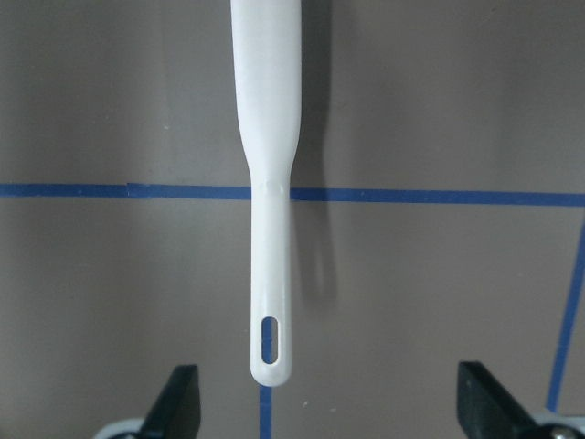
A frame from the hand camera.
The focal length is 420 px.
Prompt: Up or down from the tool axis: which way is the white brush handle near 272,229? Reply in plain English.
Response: In the gripper frame, pointing straight at the white brush handle near 272,229 requires the gripper to move up.

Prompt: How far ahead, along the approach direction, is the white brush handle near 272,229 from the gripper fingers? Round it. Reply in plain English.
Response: Depth-wise, along the approach, the white brush handle near 272,229 lies in front of the fingers by 0.10 m.

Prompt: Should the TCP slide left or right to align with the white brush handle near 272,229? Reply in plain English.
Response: The lateral correction needed for the white brush handle near 272,229 is to the left.

